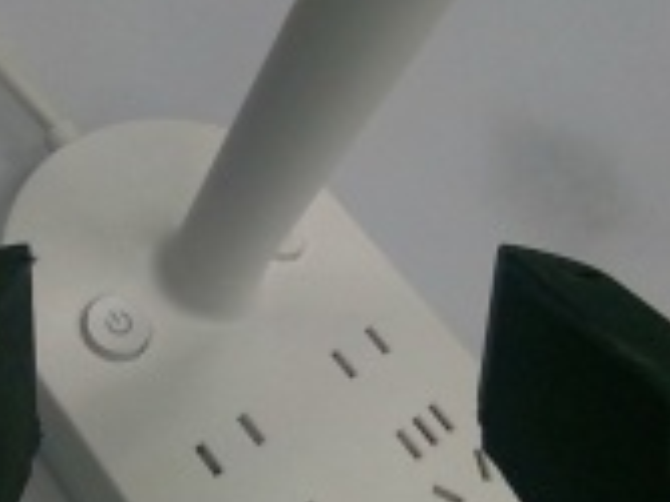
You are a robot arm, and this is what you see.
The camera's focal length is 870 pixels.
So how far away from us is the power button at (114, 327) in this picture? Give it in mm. About 191 millimeters.
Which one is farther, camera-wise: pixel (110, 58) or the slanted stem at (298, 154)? Pixel (110, 58).
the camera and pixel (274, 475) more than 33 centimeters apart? No.
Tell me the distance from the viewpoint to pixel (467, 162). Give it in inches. About 12.6 inches.
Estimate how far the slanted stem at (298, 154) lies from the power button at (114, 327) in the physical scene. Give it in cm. About 6.3 centimeters.
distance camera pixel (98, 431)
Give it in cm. About 18.0 centimeters.
